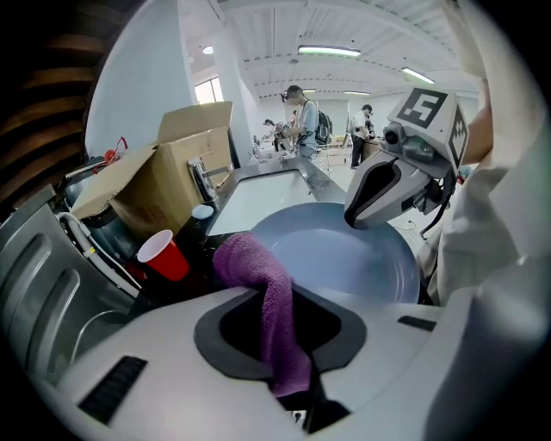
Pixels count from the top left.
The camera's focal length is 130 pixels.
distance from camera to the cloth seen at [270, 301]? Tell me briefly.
Depth: 7 centimetres.
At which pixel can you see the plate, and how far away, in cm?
[344, 258], 19 centimetres
